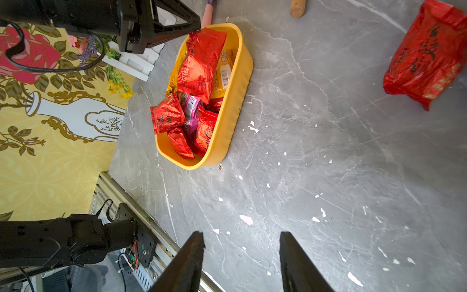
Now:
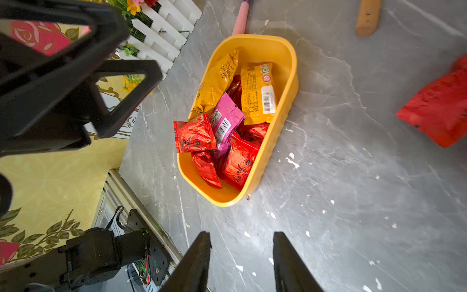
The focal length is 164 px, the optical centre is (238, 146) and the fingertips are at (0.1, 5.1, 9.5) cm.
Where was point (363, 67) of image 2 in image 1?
[300, 41]
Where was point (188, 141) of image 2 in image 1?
[162, 119]
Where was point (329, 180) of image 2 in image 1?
[281, 137]
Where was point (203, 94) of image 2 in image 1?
[172, 77]
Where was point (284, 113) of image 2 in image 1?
[240, 86]
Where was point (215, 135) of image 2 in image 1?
[184, 111]
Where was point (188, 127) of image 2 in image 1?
[160, 106]
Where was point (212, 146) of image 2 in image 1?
[181, 120]
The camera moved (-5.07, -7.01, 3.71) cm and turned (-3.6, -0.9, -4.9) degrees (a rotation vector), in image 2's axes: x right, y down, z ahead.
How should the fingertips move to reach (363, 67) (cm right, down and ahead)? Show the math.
Match in image 1: (300, 41)
Lens distortion: small
Corrected for the turn = (300, 41) rotated by (3.6, 0.9, 4.9) degrees = (315, 31)
Shift in x = 315 - 363 = -48 px
Pixels from centre = 315 - 238 = 77 px
Depth = (focal length * move right - pixels from centre * move ahead) / shift = (164 * (-5.07) - 77 * 3.71) / (-48) = (-831.48 - 285.67) / (-48) = -1117.15 / (-48) = 23.3 cm
Right of the camera: about 17.9 cm
Down from the camera: about -10.6 cm
Offset = (right, down, depth) - fingertips = (17.9, -10.6, 23.3) - (0.1, 5.1, 9.5) = (17.8, -15.7, 13.8) cm
Is that point where the fingertips would close? no
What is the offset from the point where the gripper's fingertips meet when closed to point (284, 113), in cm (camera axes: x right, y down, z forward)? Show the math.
Match in image 1: (240, 86)
Lens distortion: small, but non-square pixels can throw off triangulation
Depth by eye: about 24.1 cm
Right of the camera: about 6.8 cm
Down from the camera: about -4.6 cm
Offset = (right, down, depth) - fingertips = (6.8, -4.6, 24.1) - (0.1, 5.1, 9.5) = (6.7, -9.7, 14.6) cm
Is that point where the fingertips would close? no
